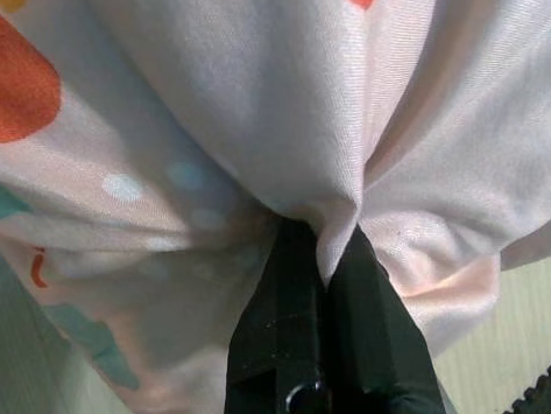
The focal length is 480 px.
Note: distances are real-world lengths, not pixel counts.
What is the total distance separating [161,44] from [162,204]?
3.6 centimetres

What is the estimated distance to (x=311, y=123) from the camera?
0.207ft

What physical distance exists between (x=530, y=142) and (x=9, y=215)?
0.100 m

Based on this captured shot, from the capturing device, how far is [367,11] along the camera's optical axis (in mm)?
58

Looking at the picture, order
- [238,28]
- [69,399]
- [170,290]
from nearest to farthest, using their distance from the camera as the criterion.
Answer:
1. [238,28]
2. [170,290]
3. [69,399]

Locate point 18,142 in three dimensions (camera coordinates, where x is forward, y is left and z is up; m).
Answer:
(0.073, 0.040, 0.010)

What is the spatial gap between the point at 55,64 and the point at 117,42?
0.40 inches

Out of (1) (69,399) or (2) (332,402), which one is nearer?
(2) (332,402)

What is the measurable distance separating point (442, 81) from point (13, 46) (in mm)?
66

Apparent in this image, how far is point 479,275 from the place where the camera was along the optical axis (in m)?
0.133

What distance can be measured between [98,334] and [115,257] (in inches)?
1.02

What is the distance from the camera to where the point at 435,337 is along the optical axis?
12.6 cm

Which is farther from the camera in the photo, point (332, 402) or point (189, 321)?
point (189, 321)

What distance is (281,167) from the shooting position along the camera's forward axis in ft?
0.238

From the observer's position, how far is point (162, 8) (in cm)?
5.7

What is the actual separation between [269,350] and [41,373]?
576 millimetres

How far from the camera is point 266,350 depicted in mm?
67

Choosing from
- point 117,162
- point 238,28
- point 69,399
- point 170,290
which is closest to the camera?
point 238,28

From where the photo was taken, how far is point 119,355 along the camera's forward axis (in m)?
0.117

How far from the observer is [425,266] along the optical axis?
11.6 centimetres

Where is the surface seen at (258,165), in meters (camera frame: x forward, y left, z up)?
(0.075, 0.003, 0.007)

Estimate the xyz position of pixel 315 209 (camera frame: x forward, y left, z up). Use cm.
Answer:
(7.8, -0.6, 0.0)
